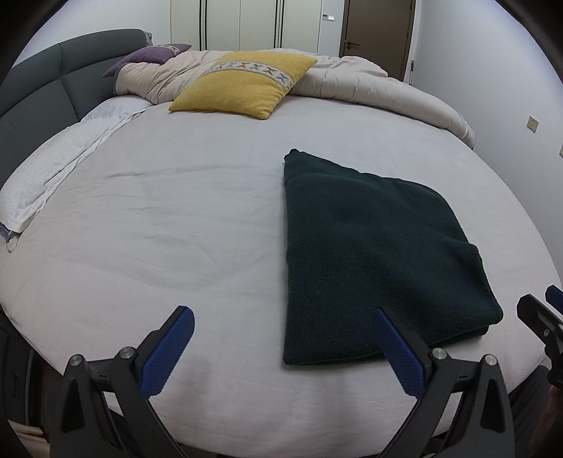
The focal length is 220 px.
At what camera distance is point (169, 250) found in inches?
8.94

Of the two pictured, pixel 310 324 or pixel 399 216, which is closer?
pixel 310 324

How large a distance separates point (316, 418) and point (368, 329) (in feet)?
0.276

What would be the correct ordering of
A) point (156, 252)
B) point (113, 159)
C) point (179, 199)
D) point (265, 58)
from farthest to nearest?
point (265, 58) > point (113, 159) > point (179, 199) > point (156, 252)

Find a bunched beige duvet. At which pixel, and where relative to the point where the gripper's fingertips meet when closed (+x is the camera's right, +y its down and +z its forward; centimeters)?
[368, 77], offset (36.3, -72.6, 52.2)

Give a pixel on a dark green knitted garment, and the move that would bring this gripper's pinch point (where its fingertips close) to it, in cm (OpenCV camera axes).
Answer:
(372, 254), offset (8.6, -2.4, 6.1)

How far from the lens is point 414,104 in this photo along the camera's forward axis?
2.098 ft

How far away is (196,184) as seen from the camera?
314 millimetres

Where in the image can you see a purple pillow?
(151, 55)

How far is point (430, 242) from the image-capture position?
202mm

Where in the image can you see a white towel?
(59,165)

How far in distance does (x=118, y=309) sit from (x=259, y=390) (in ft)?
0.541

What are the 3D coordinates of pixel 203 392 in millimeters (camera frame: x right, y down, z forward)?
(-63, 120, 135)

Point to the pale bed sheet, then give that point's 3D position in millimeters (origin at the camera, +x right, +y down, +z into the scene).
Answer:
[158,229], at (-161, -18, 248)

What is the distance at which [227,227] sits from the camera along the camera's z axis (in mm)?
253

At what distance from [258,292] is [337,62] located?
4.055 ft

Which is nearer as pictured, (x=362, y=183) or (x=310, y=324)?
(x=310, y=324)

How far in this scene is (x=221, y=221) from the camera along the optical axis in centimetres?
26.0

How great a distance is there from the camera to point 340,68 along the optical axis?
795 mm

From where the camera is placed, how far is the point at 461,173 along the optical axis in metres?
0.407

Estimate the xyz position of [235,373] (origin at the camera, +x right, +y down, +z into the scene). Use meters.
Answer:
(-0.037, 0.105, 0.149)

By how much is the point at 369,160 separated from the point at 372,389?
0.398 metres

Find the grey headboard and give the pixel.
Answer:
(35, 88)
